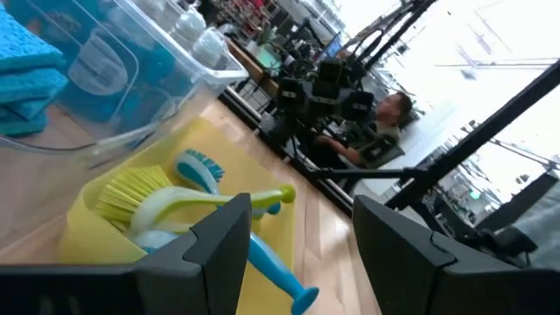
Determine the axial distance between the fingertips and the blue sponge at (26, 52). I need it in cm. No need to be exact. Leave out the unit.
12
